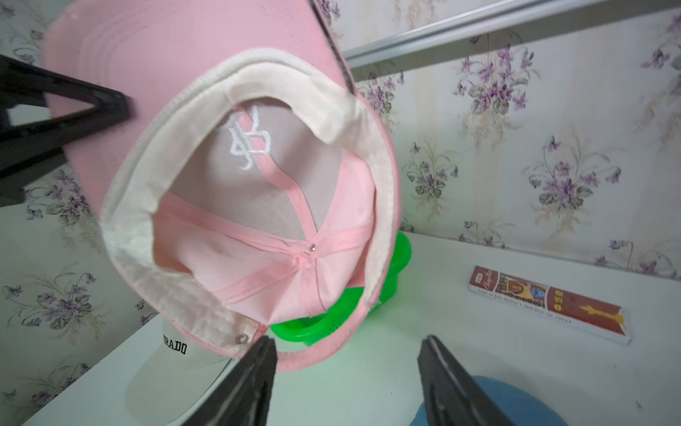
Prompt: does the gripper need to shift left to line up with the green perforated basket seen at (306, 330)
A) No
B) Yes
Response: B) Yes

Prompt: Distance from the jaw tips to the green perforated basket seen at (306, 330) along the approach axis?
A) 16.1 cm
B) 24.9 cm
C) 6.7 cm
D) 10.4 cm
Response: A) 16.1 cm

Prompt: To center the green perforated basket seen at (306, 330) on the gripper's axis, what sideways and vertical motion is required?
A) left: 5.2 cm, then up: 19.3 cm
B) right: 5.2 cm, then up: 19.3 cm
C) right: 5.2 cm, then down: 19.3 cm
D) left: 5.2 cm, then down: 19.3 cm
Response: D) left: 5.2 cm, then down: 19.3 cm

